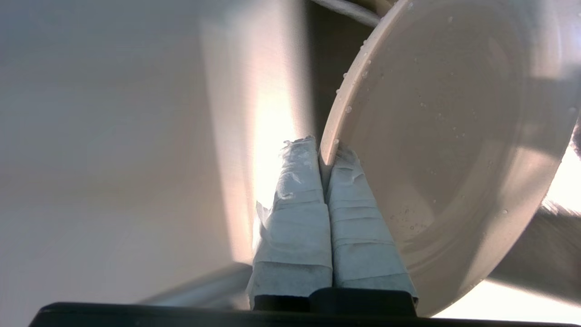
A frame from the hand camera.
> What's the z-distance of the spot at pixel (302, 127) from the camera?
0.427 metres
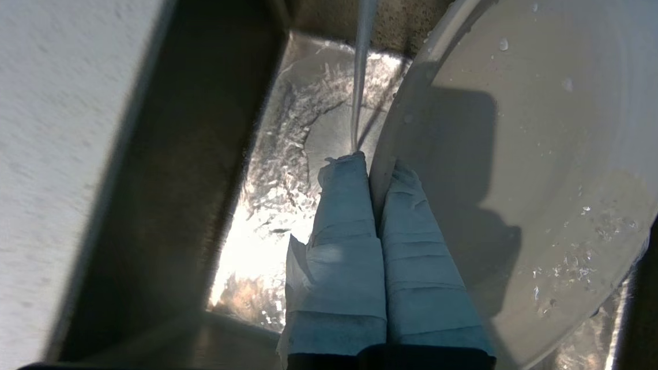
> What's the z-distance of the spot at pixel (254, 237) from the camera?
0.455 metres
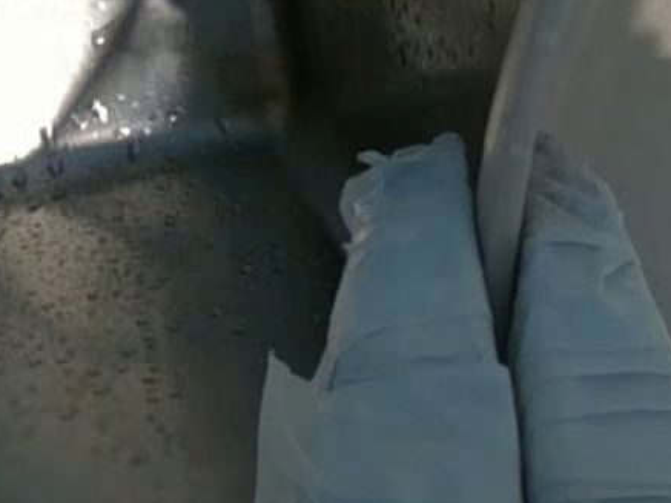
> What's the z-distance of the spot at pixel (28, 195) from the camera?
0.332 metres
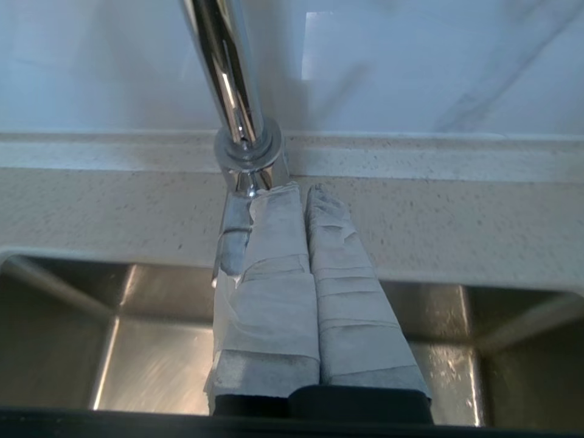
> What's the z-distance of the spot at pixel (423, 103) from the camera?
0.285 metres
